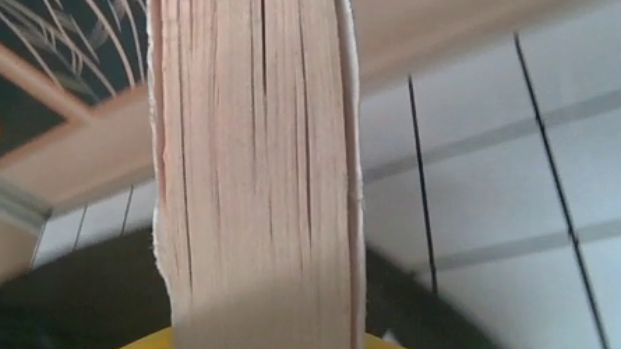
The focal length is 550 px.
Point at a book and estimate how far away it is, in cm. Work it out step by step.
Position in the image: (256, 164)
Endpoints: (157, 187), (359, 178)
Span in the image = √((359 - 157)² + (187 - 178)²) = 202 px
Physical span ≈ 2.3 cm
Depth = focal length × physical span / span in the image = 550 × 2.3 / 202 = 6.3 cm
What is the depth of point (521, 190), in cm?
41.4
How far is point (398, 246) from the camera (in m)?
0.455
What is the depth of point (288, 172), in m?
0.060
